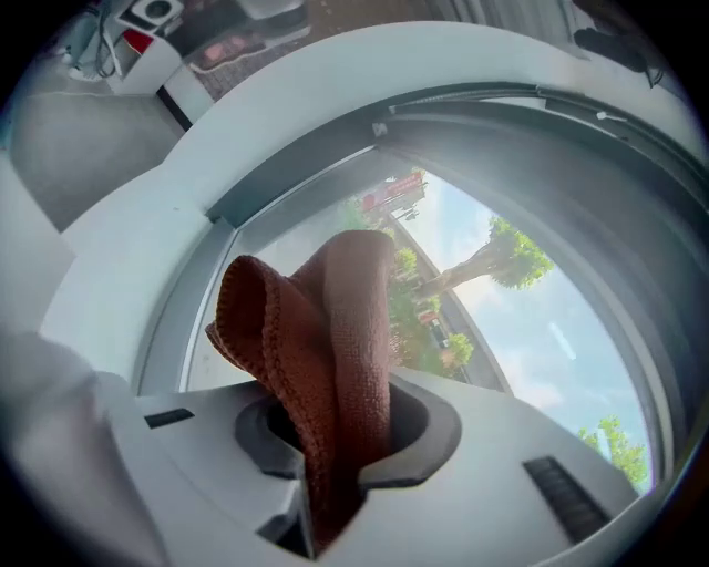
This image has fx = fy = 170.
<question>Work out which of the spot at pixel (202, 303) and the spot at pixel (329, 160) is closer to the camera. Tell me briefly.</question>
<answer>The spot at pixel (202, 303) is closest.</answer>
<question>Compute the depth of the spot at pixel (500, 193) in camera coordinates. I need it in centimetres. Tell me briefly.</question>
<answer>About 14.8 cm.</answer>
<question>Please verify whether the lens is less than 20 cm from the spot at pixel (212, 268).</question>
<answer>nope</answer>
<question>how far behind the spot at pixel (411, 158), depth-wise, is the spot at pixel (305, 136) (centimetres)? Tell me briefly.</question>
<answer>Roughly 9.2 cm farther from the camera.</answer>
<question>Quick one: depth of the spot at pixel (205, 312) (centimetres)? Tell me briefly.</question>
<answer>Somewhere near 31.3 cm.</answer>
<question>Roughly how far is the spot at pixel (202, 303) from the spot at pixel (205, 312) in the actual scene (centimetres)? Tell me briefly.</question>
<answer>My estimate is 2.3 cm.</answer>
